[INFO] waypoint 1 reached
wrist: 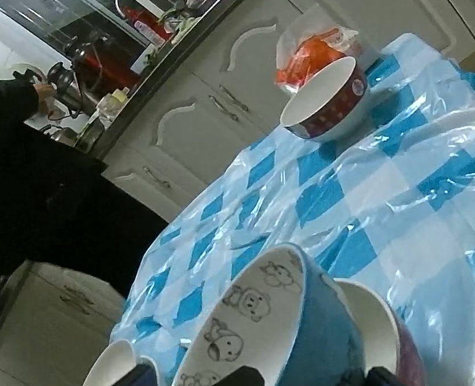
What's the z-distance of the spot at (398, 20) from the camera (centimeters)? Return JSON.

{"result_cm": 106.8}

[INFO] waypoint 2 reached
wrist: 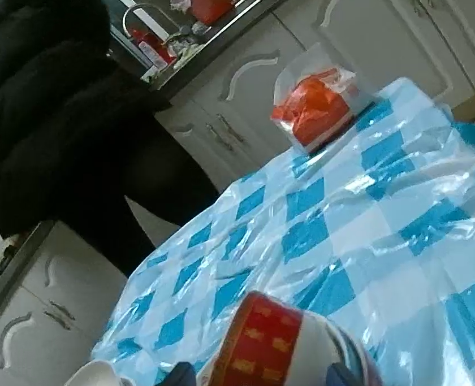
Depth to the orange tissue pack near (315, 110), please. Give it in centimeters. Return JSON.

{"result_cm": 49.9}

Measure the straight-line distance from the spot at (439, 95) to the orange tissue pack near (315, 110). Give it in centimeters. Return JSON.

{"result_cm": 84.9}

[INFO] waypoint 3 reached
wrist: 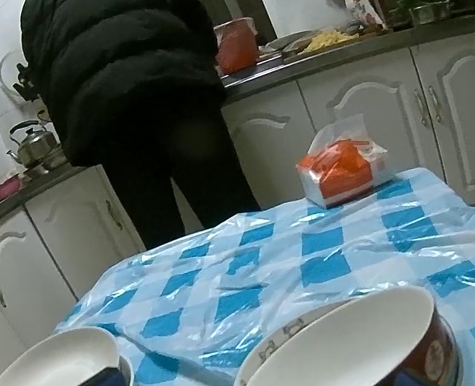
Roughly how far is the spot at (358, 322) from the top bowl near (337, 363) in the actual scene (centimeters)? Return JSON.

{"result_cm": 2.6}

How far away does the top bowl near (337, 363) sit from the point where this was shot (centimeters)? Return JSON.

{"result_cm": 20.8}

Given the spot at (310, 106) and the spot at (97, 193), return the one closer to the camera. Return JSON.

{"result": "spot at (310, 106)"}

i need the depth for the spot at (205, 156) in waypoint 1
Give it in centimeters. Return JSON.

{"result_cm": 141.5}

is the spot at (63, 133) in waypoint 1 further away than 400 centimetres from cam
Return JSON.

{"result": false}

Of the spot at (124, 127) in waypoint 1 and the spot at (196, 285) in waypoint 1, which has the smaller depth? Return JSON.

{"result": "spot at (196, 285) in waypoint 1"}

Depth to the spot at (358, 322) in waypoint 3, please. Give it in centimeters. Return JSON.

{"result_cm": 21.7}

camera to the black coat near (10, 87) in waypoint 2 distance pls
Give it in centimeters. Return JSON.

{"result_cm": 79.1}

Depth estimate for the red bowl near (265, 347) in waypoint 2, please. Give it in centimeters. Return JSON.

{"result_cm": 12.0}

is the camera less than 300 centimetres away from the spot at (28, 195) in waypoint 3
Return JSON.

{"result": true}

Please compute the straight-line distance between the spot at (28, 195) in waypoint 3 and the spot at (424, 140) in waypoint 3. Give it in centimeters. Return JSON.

{"result_cm": 138.9}

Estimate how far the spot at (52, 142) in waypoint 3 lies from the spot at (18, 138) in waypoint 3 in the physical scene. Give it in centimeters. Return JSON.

{"result_cm": 17.9}

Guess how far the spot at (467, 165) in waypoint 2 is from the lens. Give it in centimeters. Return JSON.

{"result_cm": 27.2}

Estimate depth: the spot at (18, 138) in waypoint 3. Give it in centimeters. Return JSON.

{"result_cm": 167.3}

